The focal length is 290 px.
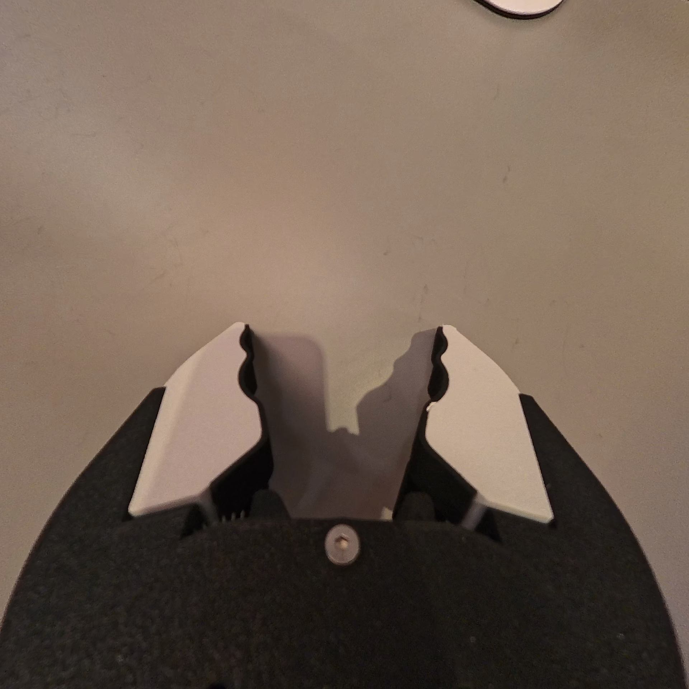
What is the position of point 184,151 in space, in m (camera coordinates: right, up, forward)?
(-0.088, 0.107, 0.160)

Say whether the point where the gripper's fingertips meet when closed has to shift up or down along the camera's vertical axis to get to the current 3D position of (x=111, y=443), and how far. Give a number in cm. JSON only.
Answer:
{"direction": "down", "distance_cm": 3.3}

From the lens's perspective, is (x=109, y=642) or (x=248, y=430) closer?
(x=109, y=642)

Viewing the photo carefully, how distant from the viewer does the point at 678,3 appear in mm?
179

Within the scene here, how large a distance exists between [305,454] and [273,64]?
0.722 feet

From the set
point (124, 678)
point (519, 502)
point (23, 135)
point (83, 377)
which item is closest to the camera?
point (124, 678)

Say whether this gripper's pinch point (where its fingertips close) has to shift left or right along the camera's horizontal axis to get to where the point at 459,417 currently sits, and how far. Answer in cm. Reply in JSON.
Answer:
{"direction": "right", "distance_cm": 3.1}

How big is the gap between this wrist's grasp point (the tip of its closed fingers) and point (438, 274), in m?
0.056

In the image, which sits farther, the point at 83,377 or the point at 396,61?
the point at 396,61

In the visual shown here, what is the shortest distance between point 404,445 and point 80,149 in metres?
0.233

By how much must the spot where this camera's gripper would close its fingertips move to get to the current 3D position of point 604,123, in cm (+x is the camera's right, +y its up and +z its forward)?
(14.8, 11.7, 2.1)

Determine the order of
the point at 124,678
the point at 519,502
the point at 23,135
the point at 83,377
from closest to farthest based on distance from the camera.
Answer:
the point at 124,678
the point at 519,502
the point at 83,377
the point at 23,135

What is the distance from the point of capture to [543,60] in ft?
0.563

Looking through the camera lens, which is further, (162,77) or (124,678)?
(162,77)

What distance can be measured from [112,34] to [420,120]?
7.48 inches

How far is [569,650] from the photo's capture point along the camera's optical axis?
3.9 cm

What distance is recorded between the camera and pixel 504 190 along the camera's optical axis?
0.157m

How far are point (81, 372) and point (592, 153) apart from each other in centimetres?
29.2

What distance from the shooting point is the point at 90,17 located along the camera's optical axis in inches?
6.85

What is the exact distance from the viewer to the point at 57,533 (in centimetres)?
5.3

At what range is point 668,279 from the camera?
149mm

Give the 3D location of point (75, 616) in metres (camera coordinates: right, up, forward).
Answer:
(-0.041, -0.041, 0.044)

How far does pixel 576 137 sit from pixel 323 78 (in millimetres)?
148

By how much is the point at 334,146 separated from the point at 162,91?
10.5 cm

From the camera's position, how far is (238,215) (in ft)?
0.505

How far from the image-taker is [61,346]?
0.141 meters

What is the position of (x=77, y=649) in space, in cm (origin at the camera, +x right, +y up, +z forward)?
(-3.6, -4.1, 3.9)
